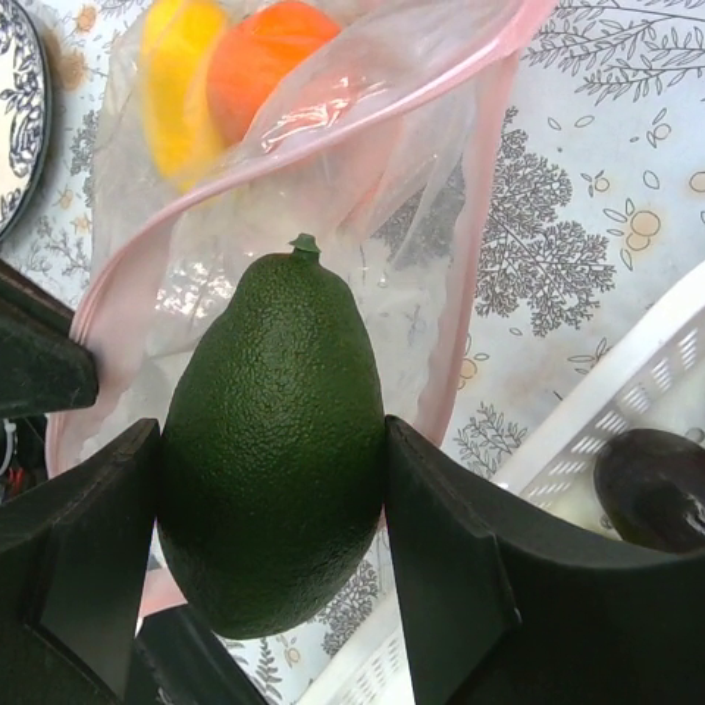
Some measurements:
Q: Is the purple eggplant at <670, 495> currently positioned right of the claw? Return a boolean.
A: true
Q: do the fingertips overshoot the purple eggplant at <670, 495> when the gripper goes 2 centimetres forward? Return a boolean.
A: true
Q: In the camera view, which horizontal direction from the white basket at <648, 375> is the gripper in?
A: left
